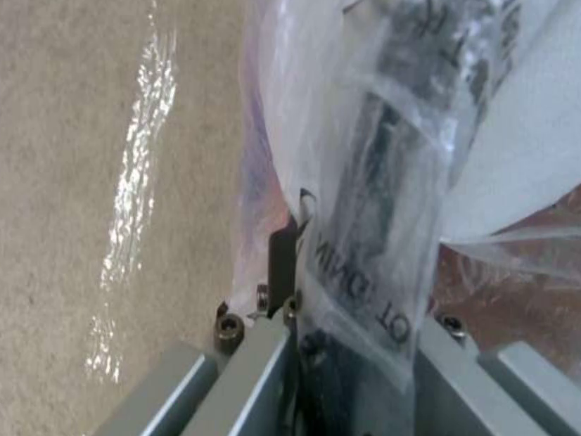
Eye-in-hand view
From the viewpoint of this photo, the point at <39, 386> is 40.1 centimeters away.
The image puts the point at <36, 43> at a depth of 37.4 centimeters.
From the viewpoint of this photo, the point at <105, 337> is 42.2 centimeters away.
